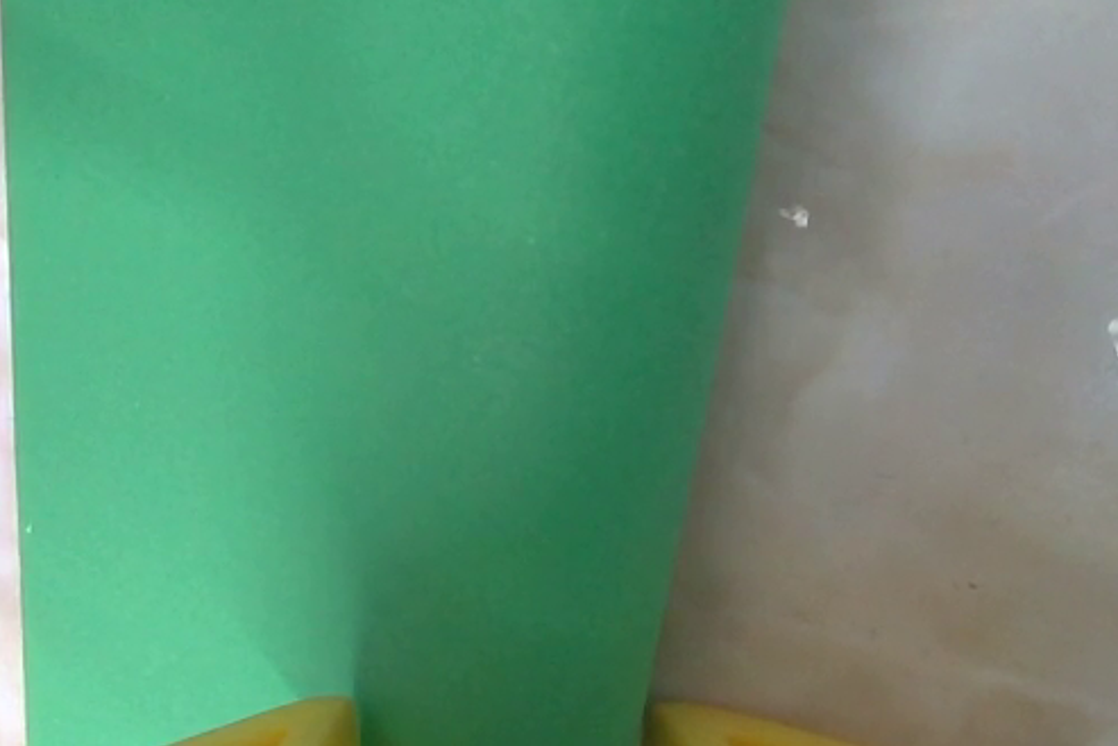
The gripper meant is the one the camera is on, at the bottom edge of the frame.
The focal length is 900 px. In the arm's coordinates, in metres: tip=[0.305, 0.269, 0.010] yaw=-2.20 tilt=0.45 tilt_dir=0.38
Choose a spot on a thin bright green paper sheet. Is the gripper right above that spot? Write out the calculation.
Thin bright green paper sheet: at (382, 130)
Spot straight below the gripper: (512, 738)
Offset right in the picture ~ -0.012 m
Offset up in the picture ~ 0.062 m
Picture right, in the arm's axes = (cos(yaw), sin(yaw)) = (cos(-2.20), sin(-2.20)) = (-0.589, -0.808)
Picture up, in the arm's axes = (-sin(yaw), cos(yaw)) = (0.808, -0.589)
Move = offset right * picture right + offset up * picture up = -0.012 * (-0.589, -0.808) + 0.062 * (0.808, -0.589) = (0.057, -0.027) m
Goal = tip + move = (0.305, 0.269) + (0.057, -0.027) = (0.362, 0.242) m
Length of the move = sqrt(0.057**2 + (-0.027)**2) = 0.063 m
Lined up (within 0.02 m)? 0.063 >= 0.02, so no
